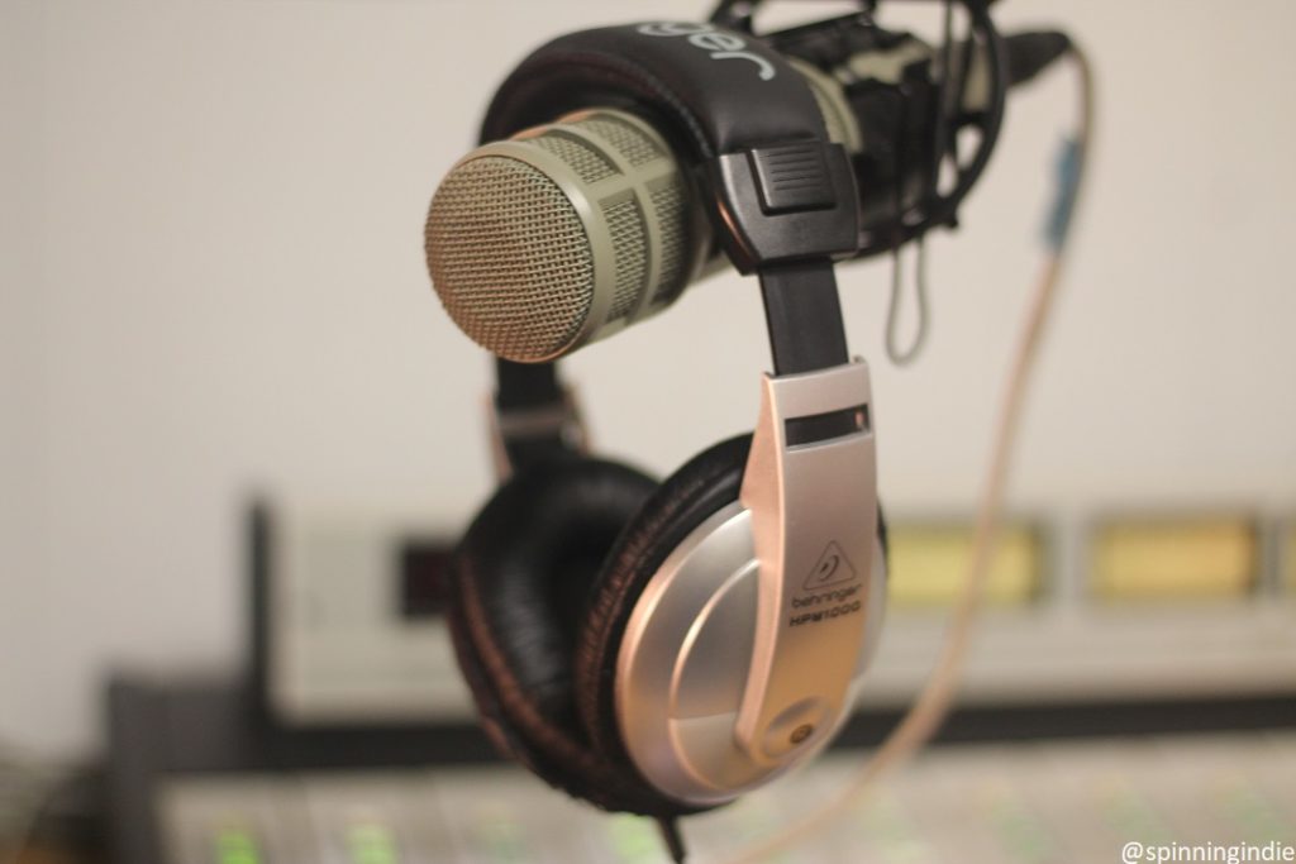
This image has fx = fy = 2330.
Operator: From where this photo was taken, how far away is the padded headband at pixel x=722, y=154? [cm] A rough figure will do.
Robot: 57 centimetres
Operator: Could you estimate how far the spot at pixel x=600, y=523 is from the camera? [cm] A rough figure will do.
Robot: 68 centimetres
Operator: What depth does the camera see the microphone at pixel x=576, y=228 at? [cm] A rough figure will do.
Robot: 56 centimetres
